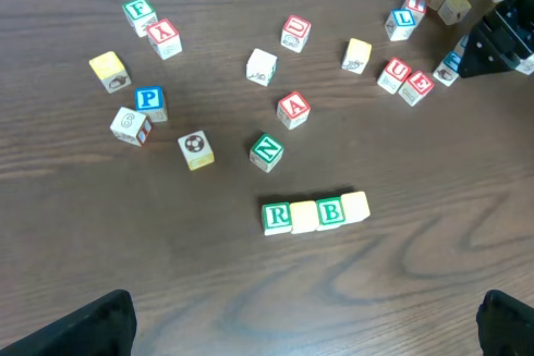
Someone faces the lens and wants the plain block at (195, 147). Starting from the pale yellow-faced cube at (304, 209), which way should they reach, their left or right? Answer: right
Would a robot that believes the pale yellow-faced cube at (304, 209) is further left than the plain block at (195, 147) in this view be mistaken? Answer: yes
